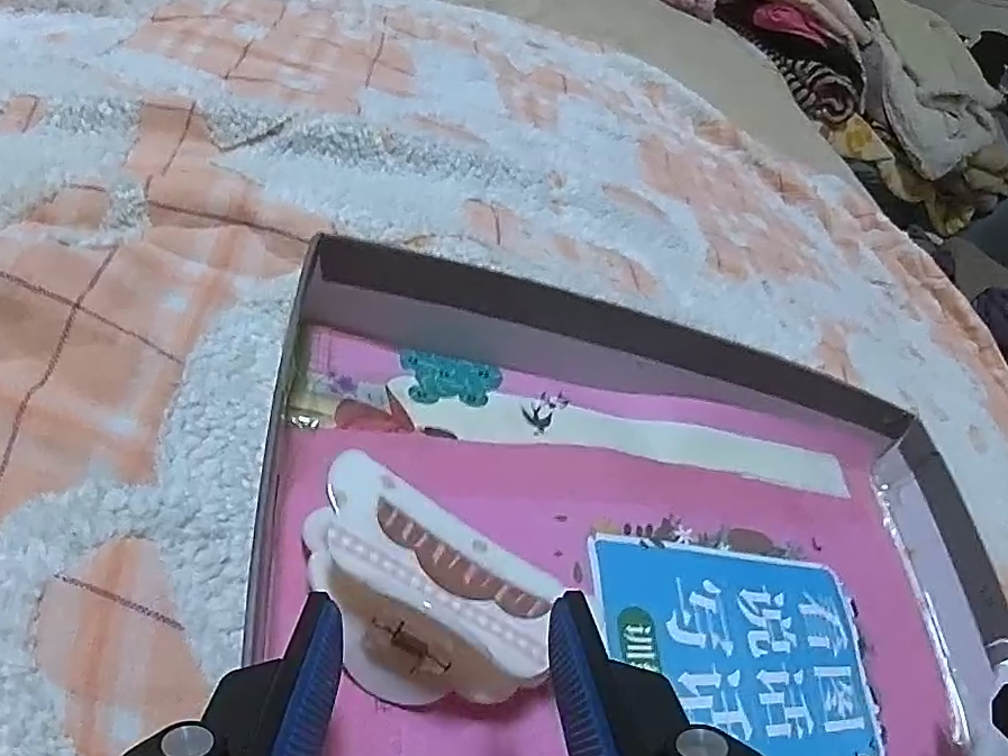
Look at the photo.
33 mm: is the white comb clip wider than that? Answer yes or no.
Yes
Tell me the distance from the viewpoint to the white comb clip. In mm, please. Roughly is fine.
About 150 mm
